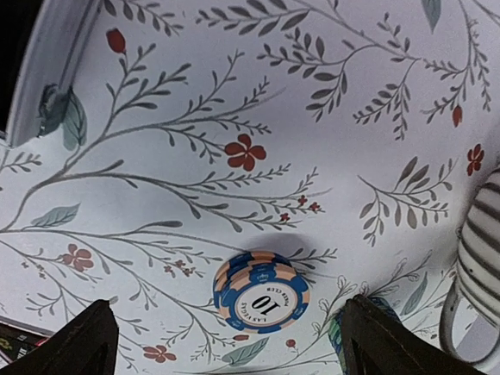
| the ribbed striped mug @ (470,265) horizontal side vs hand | right |
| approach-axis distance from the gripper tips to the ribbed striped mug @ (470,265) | 0.4 in |
